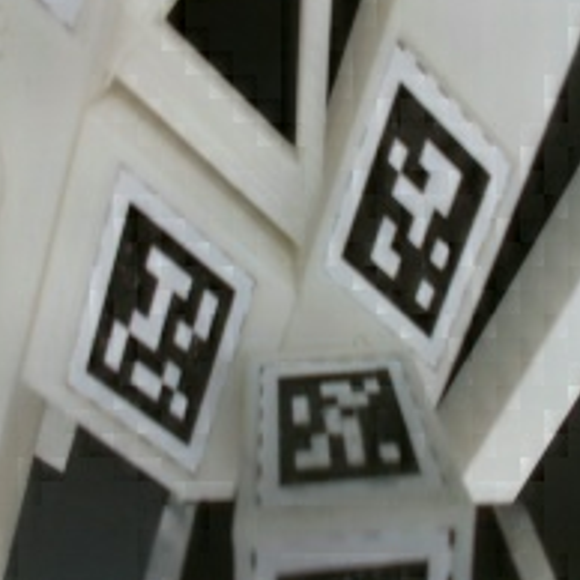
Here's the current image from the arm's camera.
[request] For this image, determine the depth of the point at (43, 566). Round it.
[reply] About 21 centimetres from the camera.
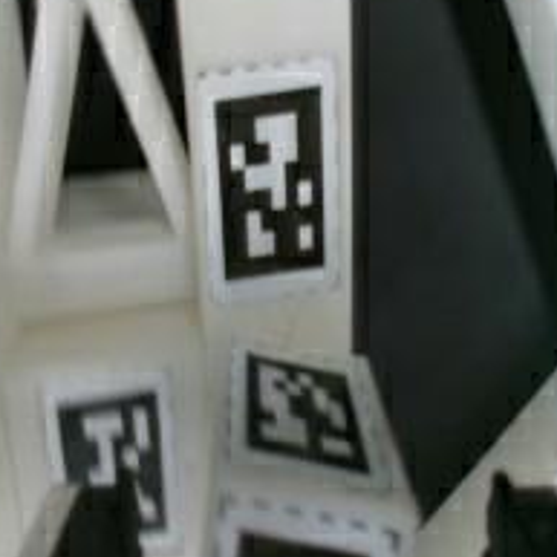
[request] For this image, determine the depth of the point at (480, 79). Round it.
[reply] About 19 centimetres from the camera.
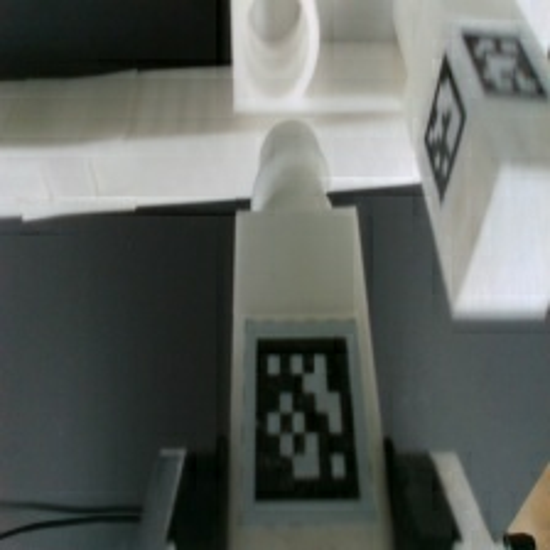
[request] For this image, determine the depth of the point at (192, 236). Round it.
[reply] About 22 centimetres from the camera.
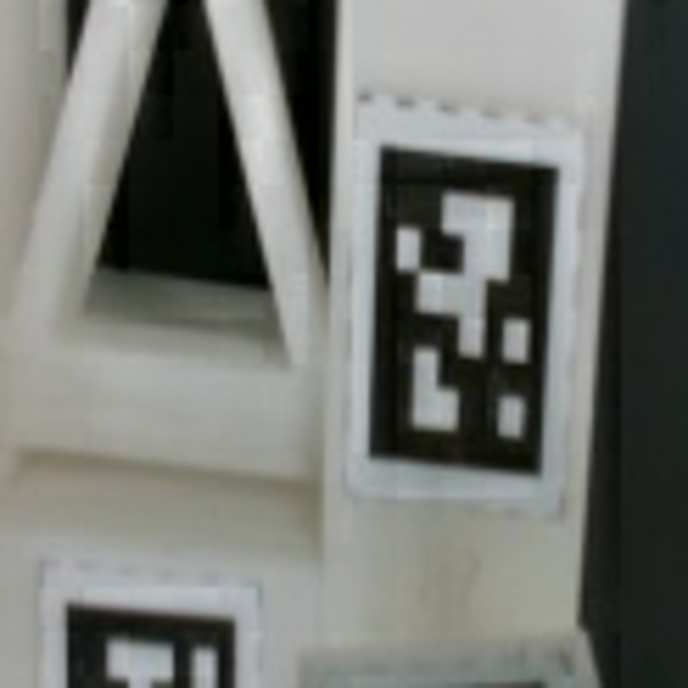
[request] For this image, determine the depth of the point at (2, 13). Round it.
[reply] About 16 centimetres from the camera.
